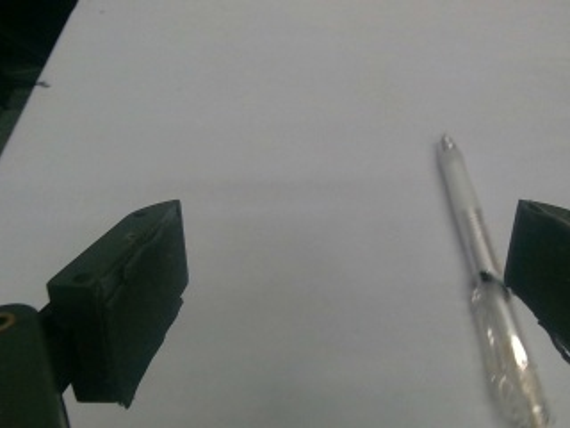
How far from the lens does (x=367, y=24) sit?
285mm

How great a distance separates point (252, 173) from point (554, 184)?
157 mm

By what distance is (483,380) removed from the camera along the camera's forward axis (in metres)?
0.14

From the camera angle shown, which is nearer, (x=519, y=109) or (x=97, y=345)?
(x=97, y=345)

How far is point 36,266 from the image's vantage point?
0.523 feet

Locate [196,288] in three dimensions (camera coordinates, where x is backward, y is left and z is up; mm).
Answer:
(-155, 35, -29)

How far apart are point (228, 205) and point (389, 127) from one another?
102 millimetres

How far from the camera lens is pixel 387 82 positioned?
9.49 inches

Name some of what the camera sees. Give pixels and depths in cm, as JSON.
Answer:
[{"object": "pen", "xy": [467, 222], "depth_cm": 17.8}]

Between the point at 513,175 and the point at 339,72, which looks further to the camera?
the point at 339,72

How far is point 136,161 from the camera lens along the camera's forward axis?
19.5 centimetres

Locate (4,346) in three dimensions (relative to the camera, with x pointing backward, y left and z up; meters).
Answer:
(-0.058, 0.041, -0.019)

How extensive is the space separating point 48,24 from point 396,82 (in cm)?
126.8

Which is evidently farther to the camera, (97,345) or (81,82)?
(81,82)

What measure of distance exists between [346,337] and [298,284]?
0.03 m

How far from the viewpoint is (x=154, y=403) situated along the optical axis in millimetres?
130

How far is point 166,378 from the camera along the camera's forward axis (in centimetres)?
13.5

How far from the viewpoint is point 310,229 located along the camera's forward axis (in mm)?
173
